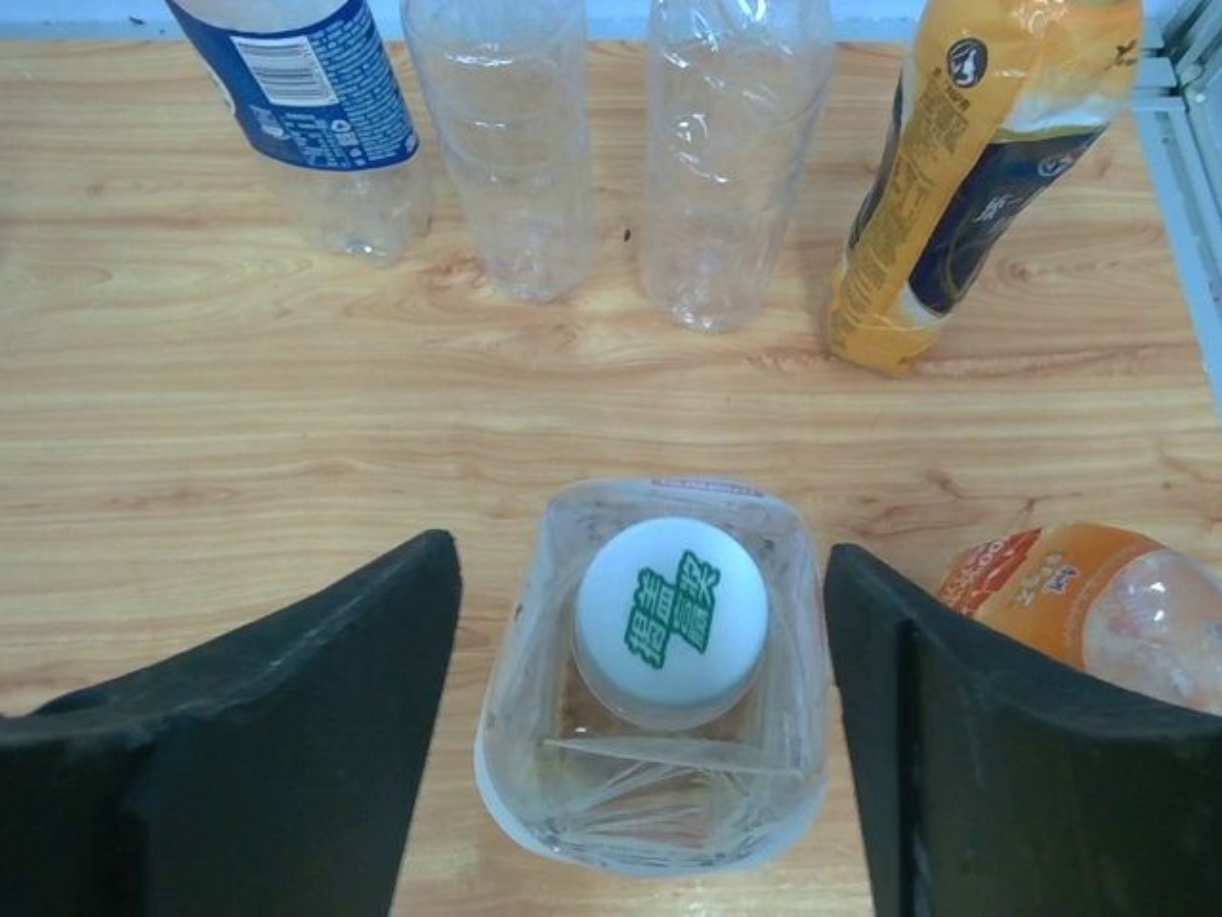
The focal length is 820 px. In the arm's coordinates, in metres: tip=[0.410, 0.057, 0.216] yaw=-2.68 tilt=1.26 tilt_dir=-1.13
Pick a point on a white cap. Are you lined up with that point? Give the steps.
White cap: at (671, 612)
Where the gripper would land if lowered straight down: (638, 552)
Error right in the image ≈ 0.005 m
Error up in the image ≈ -0.016 m
Image right, in the arm's axes = (cos(yaw), sin(yaw)) = (cos(-2.68), sin(-2.68)) = (-0.895, -0.445)
Image up, in the arm's axes = (-sin(yaw), cos(yaw)) = (0.445, -0.895)
Move = error right × image right + error up × image up = 0.005 × (-0.895, -0.445) + (-0.016) × (0.445, -0.895) = (-0.012, 0.012) m
New position = tip + move = (0.410, 0.057) + (-0.012, 0.012) = (0.398, 0.069) m
Distance to move = √((-0.012)² + 0.012²) = 0.017 m
Lined up (within 0.02 m)? 0.017 < 0.02, so yes
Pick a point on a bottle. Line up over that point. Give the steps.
Bottle: at (294, 52)
Where the gripper would land if lowered straight down: (638, 552)
Error right in the image ≈ -0.120 m
Error up in the image ≈ 0.193 m
Image right, in the arm's axes = (cos(yaw), sin(yaw)) = (cos(-2.68), sin(-2.68)) = (-0.895, -0.445)
Image up, in the arm's axes = (-sin(yaw), cos(yaw)) = (0.445, -0.895)
Move = error right × image right + error up × image up = -0.120 × (-0.895, -0.445) + 0.193 × (0.445, -0.895) = (0.193, -0.119) m
New position = tip + move = (0.410, 0.057) + (0.193, -0.119) = (0.603, -0.062) m
Distance to move = √(0.193² + (-0.119)²) = 0.227 m
Already lined up (within 0.02 m)? 0.227 ≥ 0.02, so no
